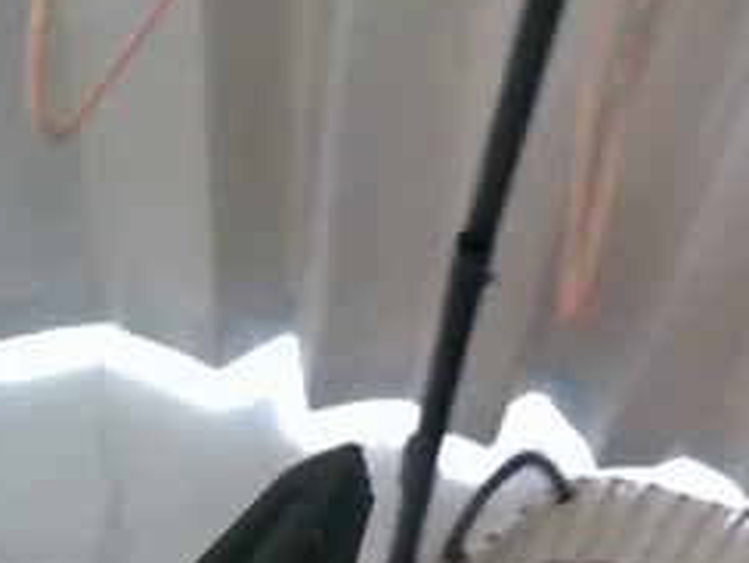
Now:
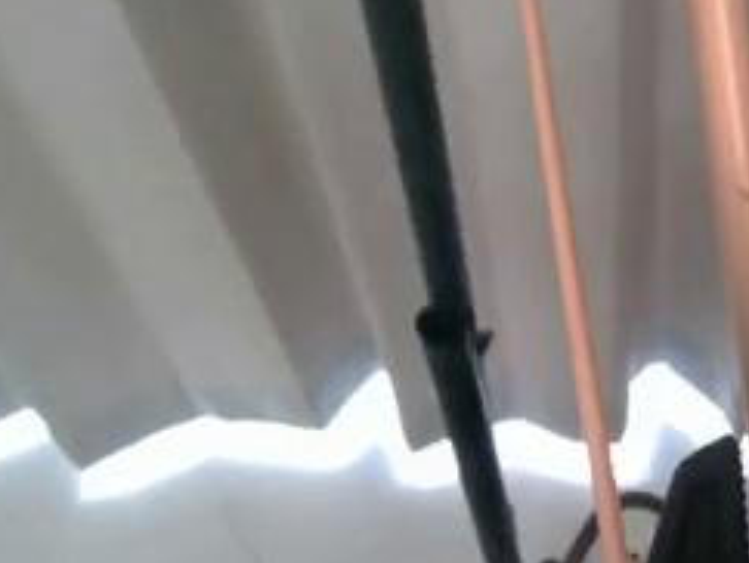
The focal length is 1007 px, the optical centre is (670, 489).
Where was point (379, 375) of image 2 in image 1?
[289, 337]
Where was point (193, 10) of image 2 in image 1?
out of view
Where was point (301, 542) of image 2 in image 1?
[168, 474]
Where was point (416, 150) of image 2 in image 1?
[523, 103]
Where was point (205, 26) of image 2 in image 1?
out of view
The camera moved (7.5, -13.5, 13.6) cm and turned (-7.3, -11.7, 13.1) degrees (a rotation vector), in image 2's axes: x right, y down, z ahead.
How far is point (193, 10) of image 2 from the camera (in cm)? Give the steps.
In image 1: out of view, so can't triangulate
Depth ≈ 81.4 cm
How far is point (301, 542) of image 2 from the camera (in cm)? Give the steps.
In image 1: (168, 474)
Lens distortion: small
Without the rotation = (168, 474) rotated by (7.3, 11.7, -13.1) degrees = (396, 436)
Parallax in y = 436 − 542 = -106 px
Pixels from centre = 436 − 489 = -53 px
Depth = (focal length × move down − pixels from centre × move ahead) ÷ parallax = (1007 × (-13.5) − (-53) × 13.6) ÷ (-106) = (-13594.5 − (-720.8)) ÷ (-106) = -12873.7 ÷ (-106) = 121.5 cm
